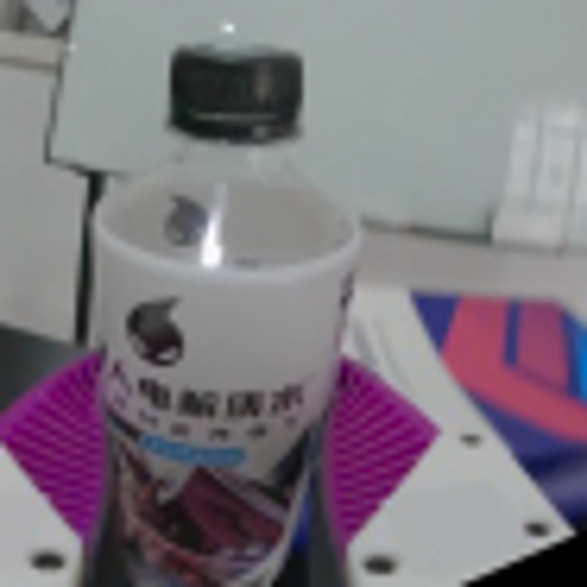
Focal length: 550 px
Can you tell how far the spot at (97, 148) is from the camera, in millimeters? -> 764
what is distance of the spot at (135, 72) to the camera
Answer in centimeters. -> 72.9
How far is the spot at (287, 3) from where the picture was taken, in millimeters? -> 714
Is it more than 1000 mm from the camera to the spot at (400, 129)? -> no
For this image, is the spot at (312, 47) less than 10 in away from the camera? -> no
